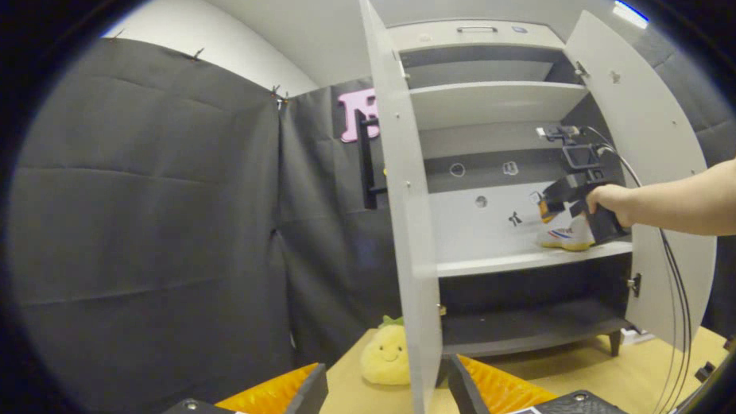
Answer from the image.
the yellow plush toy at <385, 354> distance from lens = 544 mm
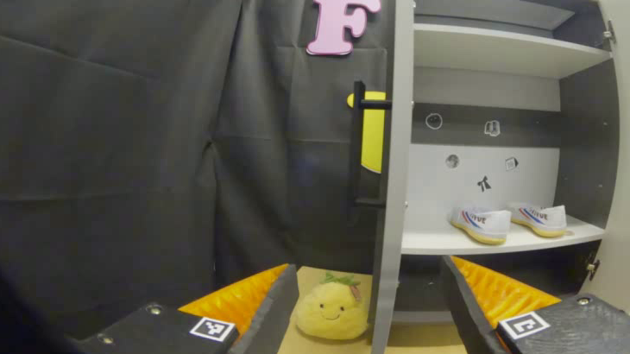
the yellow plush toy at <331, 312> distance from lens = 662 mm
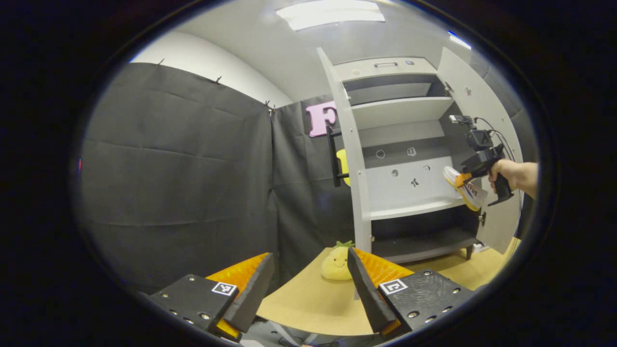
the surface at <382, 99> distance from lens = 713 mm
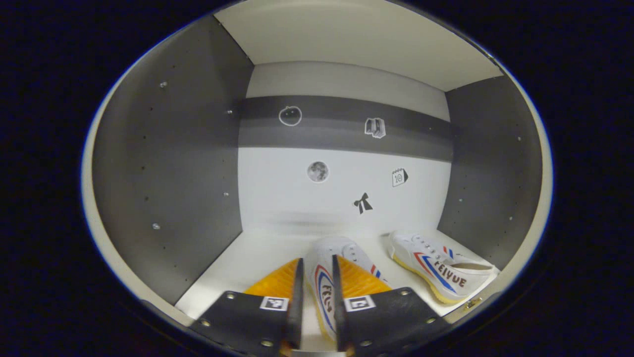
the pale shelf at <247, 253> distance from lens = 236 mm
